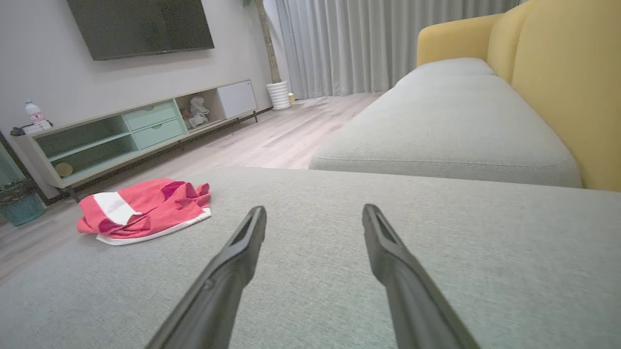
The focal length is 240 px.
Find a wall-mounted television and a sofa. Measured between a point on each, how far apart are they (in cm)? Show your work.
Wall-mounted television: at (141, 24), depth ≈ 194.0 cm
Sofa: at (451, 140), depth ≈ 49.8 cm
Difference across the image ≈ 217.0 cm
Depth difference = 194.0 − 49.8 = 144.2 cm
Distance = √(difference across the image² + depth difference²) = √(217.0² + 144.2²) = 260.5 cm
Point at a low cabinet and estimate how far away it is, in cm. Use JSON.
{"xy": [121, 131], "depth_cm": 179.4}
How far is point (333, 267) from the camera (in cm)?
21.4
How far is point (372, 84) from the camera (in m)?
3.44
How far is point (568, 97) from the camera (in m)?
0.52
